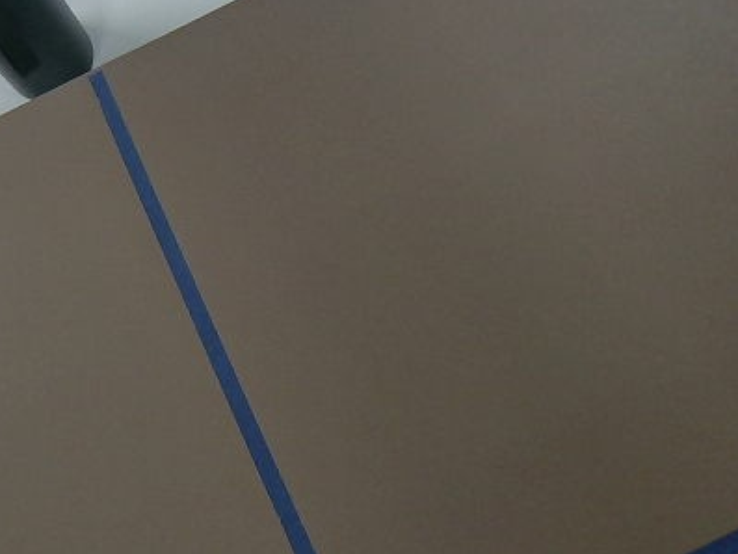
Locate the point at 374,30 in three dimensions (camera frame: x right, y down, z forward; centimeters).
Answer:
(0.3, -14.9, 52.3)

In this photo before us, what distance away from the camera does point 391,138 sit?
0.504m

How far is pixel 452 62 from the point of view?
1.687ft

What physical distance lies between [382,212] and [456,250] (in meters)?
0.047

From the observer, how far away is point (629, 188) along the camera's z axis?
48.7cm

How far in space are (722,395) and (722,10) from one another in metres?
0.221

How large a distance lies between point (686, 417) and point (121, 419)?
29.5 centimetres

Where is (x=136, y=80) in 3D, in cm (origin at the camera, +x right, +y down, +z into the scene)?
(-14.4, -12.2, 52.4)

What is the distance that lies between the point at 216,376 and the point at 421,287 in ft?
0.403

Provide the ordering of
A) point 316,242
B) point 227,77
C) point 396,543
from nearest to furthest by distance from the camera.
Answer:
point 396,543, point 316,242, point 227,77

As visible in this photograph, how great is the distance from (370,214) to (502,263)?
7.8 cm

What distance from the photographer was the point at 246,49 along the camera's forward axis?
525 millimetres

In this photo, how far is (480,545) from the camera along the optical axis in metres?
0.440

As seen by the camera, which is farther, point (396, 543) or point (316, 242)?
point (316, 242)

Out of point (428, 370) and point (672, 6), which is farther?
point (672, 6)

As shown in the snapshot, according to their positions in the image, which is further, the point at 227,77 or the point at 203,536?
the point at 227,77

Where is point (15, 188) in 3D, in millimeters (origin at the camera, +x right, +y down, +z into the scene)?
(-216, -54, 510)

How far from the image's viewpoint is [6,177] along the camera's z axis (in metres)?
0.512

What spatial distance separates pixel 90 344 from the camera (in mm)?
481

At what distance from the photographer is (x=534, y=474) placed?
448 millimetres

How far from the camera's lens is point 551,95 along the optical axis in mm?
505

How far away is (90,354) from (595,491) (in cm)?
28.0

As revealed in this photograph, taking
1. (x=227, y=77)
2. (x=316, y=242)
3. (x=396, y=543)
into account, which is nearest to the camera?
(x=396, y=543)
